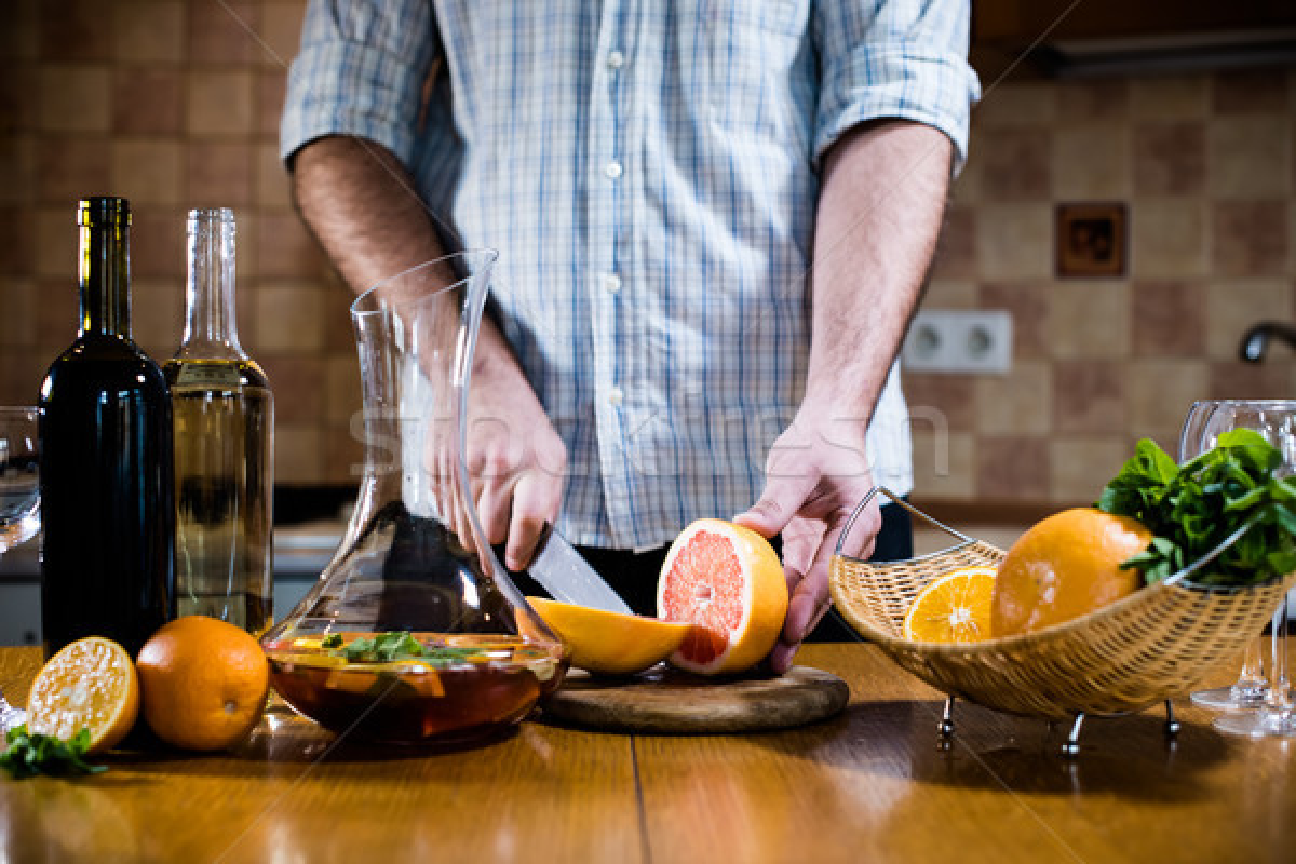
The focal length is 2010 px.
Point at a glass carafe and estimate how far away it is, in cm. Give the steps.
Location: (417, 545)
Edges: (409, 739), (426, 264)
Apparent size = sqrt((426 - 409)^2 + (739 - 264)^2) = 475 px
Actual size: about 28.1 cm
Distance from the camera = focal length * actual size / apparent size = 2010 * 28.1 / 475 = 118.9 cm
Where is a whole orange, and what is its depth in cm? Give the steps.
Location: (1065, 569)
Edges: (990, 614), (1145, 525)
Apparent size = sqrt((1145 - 990)^2 + (614 - 525)^2) = 179 px
Actual size: about 10.0 cm
Distance from the camera = focal length * actual size / apparent size = 2010 * 10.0 / 179 = 112.3 cm
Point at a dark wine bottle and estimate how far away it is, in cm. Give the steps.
Location: (104, 463)
Edges: (104, 199), (109, 636)
Apparent size = sqrt((109 - 104)^2 + (636 - 199)^2) = 437 px
Actual size: about 25.3 cm
Distance from the camera = focal length * actual size / apparent size = 2010 * 25.3 / 437 = 116.4 cm
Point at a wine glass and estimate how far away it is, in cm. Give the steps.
Location: (1197, 446)
Edges: (1217, 400), (1240, 709)
Apparent size = sqrt((1240 - 1217)^2 + (709 - 400)^2) = 310 px
Actual size: about 19.7 cm
Distance from the camera = focal length * actual size / apparent size = 2010 * 19.7 / 310 = 127.7 cm
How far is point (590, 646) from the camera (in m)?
1.262
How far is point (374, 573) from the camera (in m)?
1.189
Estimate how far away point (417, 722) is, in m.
1.124
